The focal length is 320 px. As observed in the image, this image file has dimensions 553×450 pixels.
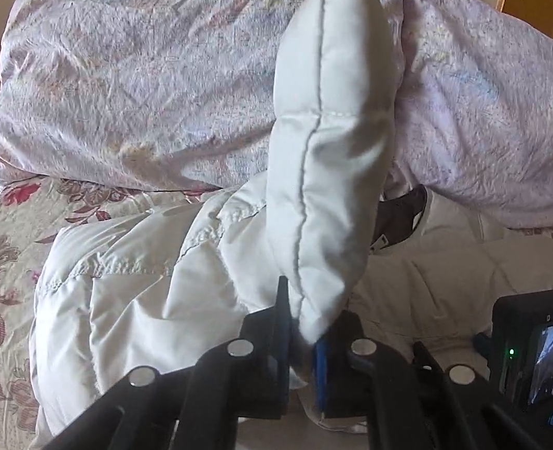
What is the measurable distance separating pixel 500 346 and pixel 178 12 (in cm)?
42.8

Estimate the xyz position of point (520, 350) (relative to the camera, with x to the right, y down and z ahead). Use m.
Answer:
(0.112, 0.062, 0.108)

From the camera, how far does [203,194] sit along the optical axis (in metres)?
0.373

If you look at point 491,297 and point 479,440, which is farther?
point 491,297

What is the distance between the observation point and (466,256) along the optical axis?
28.7 centimetres

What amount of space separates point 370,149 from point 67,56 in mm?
452

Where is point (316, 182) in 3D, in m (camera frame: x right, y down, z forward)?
(0.010, -0.010, 0.076)

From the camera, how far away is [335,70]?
6.8 cm

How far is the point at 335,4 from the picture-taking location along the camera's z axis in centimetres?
6.3

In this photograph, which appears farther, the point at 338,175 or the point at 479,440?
the point at 338,175

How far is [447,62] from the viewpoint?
32.7 cm

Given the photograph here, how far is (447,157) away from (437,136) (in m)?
0.032

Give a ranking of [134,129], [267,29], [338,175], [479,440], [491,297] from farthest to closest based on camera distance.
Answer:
1. [134,129]
2. [267,29]
3. [491,297]
4. [338,175]
5. [479,440]

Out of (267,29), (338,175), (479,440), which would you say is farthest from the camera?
(267,29)

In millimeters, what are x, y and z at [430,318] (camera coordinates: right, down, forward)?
(136, 86, 253)

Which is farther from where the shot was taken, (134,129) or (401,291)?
(134,129)

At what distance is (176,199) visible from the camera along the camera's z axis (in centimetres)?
37.6

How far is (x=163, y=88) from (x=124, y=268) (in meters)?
0.234

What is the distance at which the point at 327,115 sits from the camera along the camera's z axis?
0.237 feet

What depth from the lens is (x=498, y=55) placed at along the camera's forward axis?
319mm

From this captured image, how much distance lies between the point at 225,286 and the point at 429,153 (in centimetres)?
34.7

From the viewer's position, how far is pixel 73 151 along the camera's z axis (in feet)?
1.130
